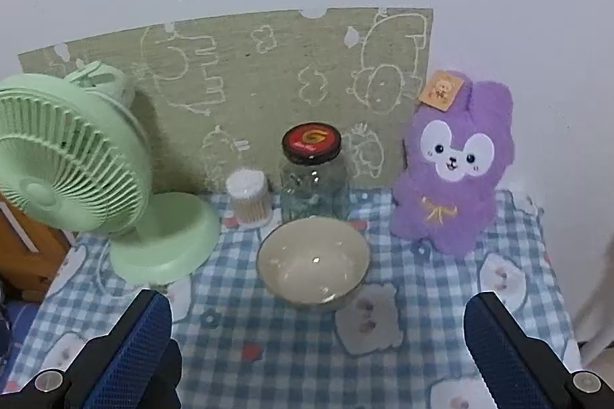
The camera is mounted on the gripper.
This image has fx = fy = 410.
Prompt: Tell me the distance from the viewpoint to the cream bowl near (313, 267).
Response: 0.482 metres.

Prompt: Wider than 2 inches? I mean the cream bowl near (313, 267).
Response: Yep.

